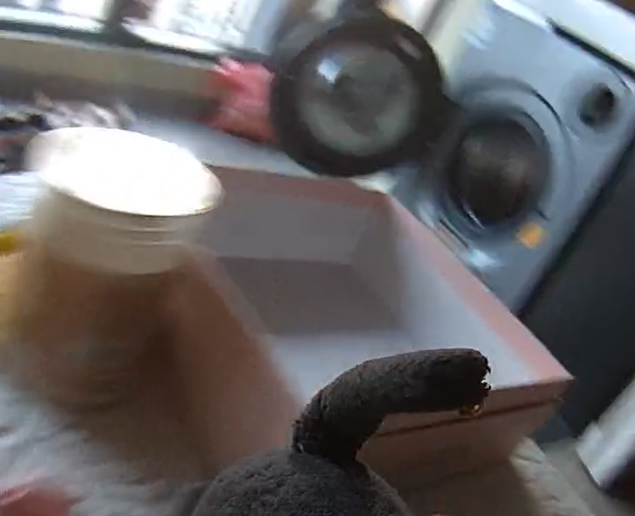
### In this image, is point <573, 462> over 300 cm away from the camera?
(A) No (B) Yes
A

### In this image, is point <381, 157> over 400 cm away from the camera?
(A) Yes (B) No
B

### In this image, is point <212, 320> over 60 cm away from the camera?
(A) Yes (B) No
B

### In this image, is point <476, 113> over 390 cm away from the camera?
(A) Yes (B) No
B

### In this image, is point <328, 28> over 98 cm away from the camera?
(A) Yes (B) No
A

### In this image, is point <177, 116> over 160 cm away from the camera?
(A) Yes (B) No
A

